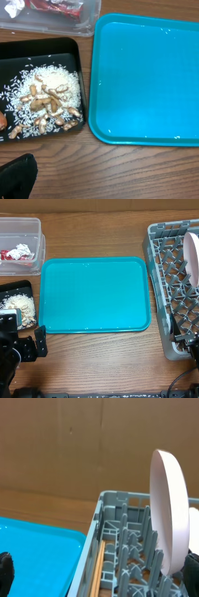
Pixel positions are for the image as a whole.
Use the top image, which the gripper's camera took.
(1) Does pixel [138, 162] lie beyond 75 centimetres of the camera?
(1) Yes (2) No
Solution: (2)
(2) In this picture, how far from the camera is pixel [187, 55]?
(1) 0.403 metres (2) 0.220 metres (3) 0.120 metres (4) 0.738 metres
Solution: (1)
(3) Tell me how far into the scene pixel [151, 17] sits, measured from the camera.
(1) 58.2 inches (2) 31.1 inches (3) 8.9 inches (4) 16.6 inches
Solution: (4)
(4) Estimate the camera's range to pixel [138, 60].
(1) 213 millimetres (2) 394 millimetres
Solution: (2)
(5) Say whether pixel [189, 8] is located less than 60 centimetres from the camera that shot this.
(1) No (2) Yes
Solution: (2)
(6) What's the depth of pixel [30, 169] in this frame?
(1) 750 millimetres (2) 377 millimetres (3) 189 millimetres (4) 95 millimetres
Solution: (4)
